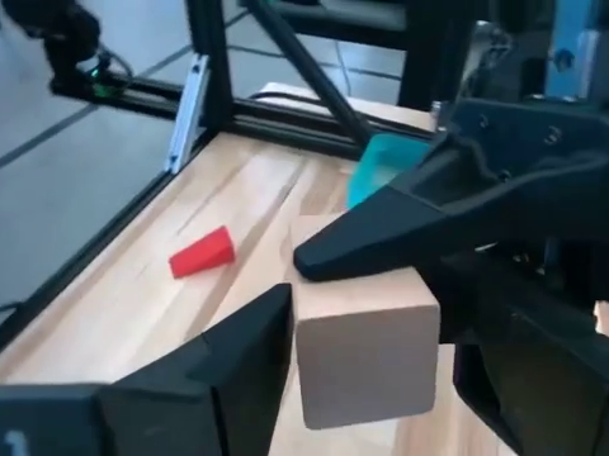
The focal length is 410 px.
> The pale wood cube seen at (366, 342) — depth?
roughly 88 mm
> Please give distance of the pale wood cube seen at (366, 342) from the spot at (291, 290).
roughly 23 mm
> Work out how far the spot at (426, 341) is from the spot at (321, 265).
roughly 29 mm
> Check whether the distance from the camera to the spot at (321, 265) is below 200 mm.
yep
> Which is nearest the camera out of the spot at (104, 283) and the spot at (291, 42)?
the spot at (104, 283)
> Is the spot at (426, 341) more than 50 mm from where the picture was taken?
yep
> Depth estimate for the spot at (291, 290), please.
roughly 100 mm
